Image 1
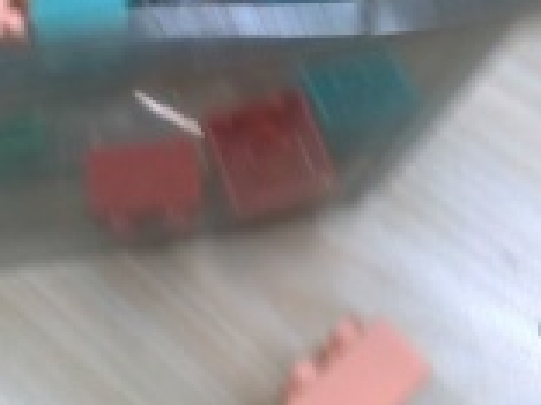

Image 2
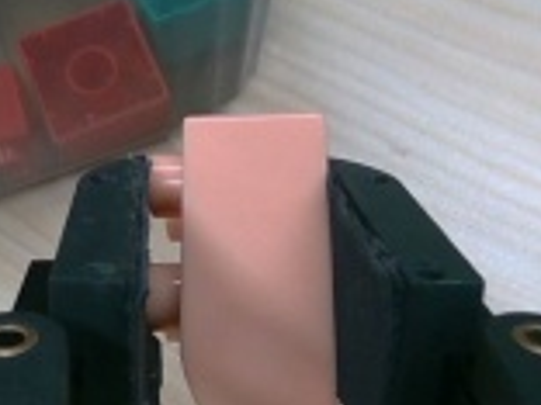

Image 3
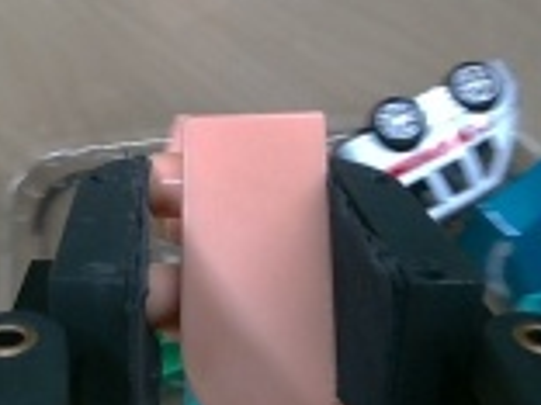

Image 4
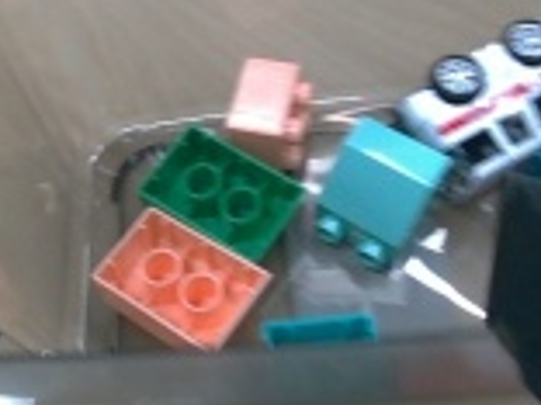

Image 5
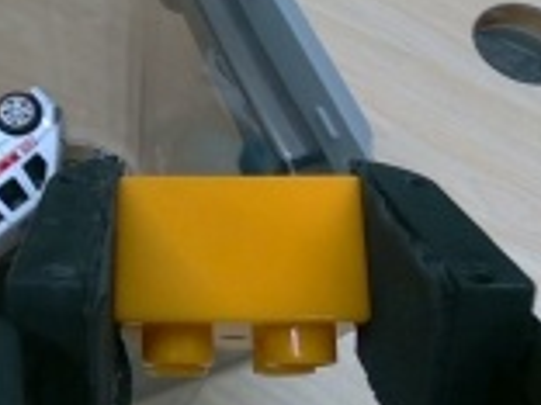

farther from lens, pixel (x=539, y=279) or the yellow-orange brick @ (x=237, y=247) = Pixel (x=539, y=279).
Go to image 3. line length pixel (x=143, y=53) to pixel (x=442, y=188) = 0.13 m.
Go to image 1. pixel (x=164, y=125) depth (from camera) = 0.16 m.
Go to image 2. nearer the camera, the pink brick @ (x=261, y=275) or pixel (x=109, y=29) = The pink brick @ (x=261, y=275).
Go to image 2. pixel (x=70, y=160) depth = 0.20 m.
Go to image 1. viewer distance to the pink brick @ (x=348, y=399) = 0.20 m.
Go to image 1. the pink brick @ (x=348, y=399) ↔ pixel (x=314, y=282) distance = 0.05 m.
